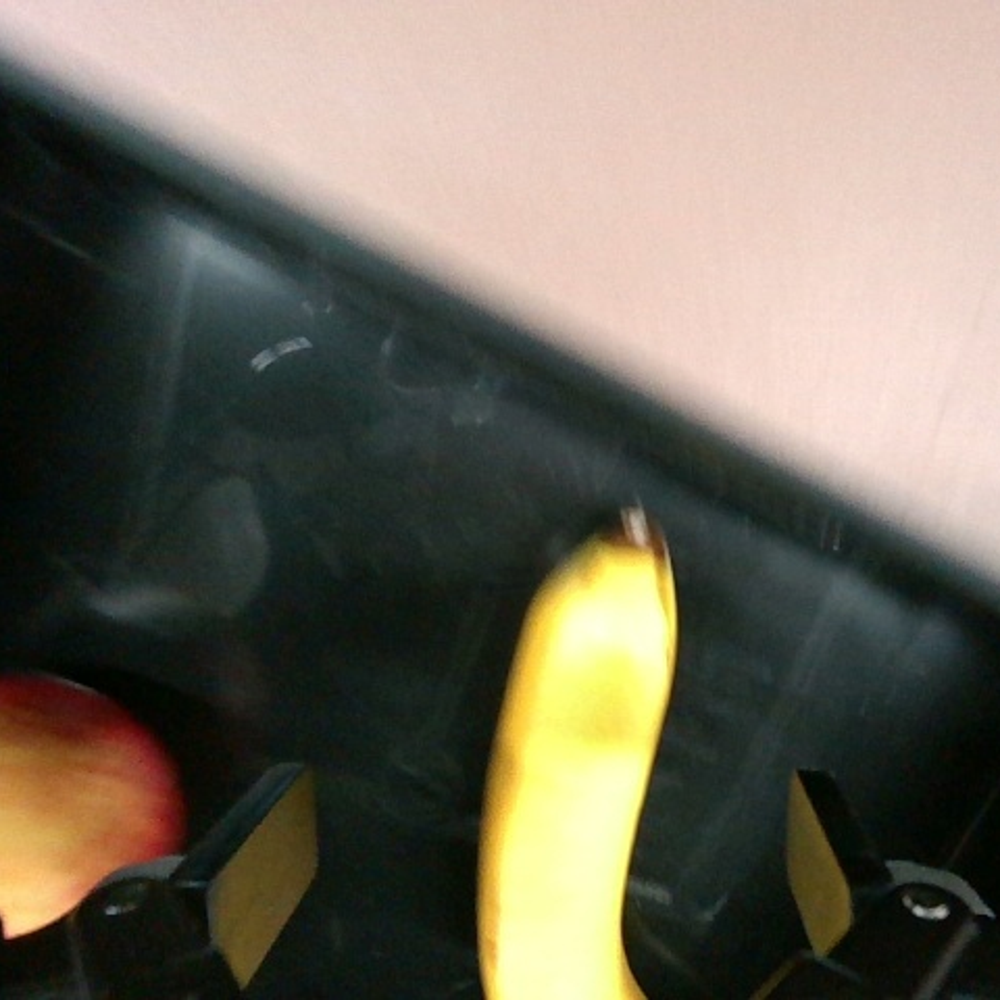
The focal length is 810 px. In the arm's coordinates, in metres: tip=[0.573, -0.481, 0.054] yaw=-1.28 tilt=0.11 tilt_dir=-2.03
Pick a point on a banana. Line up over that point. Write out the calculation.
Banana: pixel (578, 753)
Going straight down, the gripper lands at: (550, 770)
Gap right in the picture ≈ 0.007 m
Gap up in the picture ≈ 0.004 m
Picture right, in the arm's axes = (cos(yaw), sin(yaw)) = (cos(-1.28), sin(-1.28)) = (0.287, -0.958)
Picture up, in the arm's axes = (-sin(yaw), cos(yaw)) = (0.958, 0.287)
Move = gap right × picture right + gap up × picture up = 0.007 × (0.287, -0.958) + 0.004 × (0.958, 0.287) = (0.006, -0.006) m
Target = tip + move = (0.573, -0.481) + (0.006, -0.006) = (0.579, -0.487) m
Distance to move = √(0.006² + (-0.006)²) = 0.008 m
Lined up already (within 0.02 m)? 0.008 < 0.02, so yes
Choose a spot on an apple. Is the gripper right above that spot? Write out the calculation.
Apple: pixel (34, 801)
Going straight down, the gripper lands at: (550, 770)
Gap right in the picture ≈ -0.104 m
Gap up in the picture ≈ 0.006 m (measured in the arm's xy plane; from this camera angle, the point appears below the landing spot)
Picture right, in the arm's axes = (cos(yaw), sin(yaw)) = (cos(-1.28), sin(-1.28)) = (0.287, -0.958)
Picture up, in the arm's axes = (-sin(yaw), cos(yaw)) = (0.958, 0.287)
Move = gap right × picture right + gap up × picture up = -0.104 × (0.287, -0.958) + 0.006 × (0.958, 0.287) = (-0.024, 0.101) m
Target = tip + move = (0.573, -0.481) + (-0.024, 0.101) = (0.549, -0.380) m
Distance to move = √((-0.024)² + 0.101²) = 0.104 m
Lined up (within 0.02 m)? 0.104 ≥ 0.02, so no
